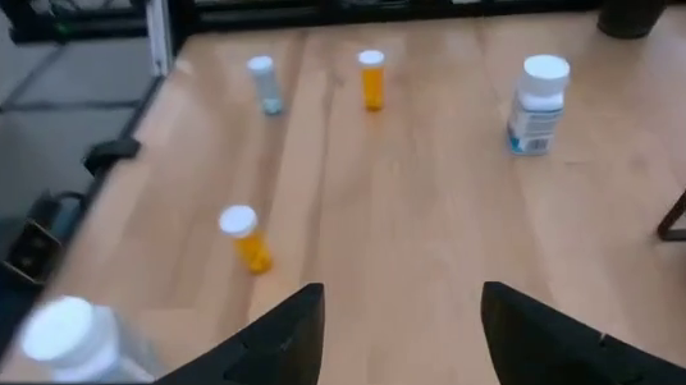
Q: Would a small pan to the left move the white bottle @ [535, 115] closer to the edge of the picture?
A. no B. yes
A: B
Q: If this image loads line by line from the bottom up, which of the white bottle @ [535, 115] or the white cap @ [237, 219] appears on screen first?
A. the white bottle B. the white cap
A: B
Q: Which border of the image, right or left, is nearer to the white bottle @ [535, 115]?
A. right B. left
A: A
